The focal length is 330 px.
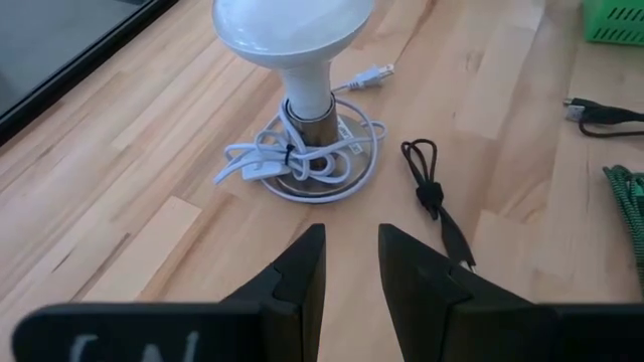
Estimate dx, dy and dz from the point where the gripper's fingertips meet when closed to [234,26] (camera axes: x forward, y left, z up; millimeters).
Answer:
(69, 60, 106)

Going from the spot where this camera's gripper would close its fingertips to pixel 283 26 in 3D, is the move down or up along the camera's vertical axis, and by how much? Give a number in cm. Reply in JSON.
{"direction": "up", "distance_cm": 10.4}

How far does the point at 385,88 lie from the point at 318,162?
15.1cm

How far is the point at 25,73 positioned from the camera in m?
0.473

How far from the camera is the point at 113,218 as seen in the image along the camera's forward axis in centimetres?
31.9

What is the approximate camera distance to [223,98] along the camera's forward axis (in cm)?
39.8

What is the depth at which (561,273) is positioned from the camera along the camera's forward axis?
249mm

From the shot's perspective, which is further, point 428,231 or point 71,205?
point 71,205

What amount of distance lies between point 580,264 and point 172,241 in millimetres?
343

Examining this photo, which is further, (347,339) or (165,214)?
(165,214)

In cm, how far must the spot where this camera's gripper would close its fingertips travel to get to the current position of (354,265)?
16.8

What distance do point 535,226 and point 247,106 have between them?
32.0 cm

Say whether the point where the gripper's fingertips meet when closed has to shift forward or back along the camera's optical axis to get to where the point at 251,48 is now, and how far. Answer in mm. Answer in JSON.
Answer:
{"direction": "forward", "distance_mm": 65}

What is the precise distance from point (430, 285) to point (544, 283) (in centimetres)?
23.9

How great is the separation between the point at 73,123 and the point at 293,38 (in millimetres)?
377

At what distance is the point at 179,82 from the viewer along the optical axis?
1.388 feet

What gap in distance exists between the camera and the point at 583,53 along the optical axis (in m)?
0.379

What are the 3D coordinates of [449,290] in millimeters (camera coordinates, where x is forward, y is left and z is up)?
(63, -24, -21)

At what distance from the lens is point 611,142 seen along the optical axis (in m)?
0.307

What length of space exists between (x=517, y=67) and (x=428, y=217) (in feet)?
0.762

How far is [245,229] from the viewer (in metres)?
0.298

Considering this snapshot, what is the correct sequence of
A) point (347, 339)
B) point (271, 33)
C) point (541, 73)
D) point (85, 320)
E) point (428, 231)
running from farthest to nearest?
point (541, 73) → point (428, 231) → point (347, 339) → point (271, 33) → point (85, 320)

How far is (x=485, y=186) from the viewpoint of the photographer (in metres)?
0.295

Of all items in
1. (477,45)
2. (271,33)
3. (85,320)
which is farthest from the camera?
(477,45)

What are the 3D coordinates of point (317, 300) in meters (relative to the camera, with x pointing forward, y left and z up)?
(0.080, 0.002, -0.028)

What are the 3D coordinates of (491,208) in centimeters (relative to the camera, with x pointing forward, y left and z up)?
(28.4, -14.6, -2.1)

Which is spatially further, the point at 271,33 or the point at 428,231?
the point at 428,231
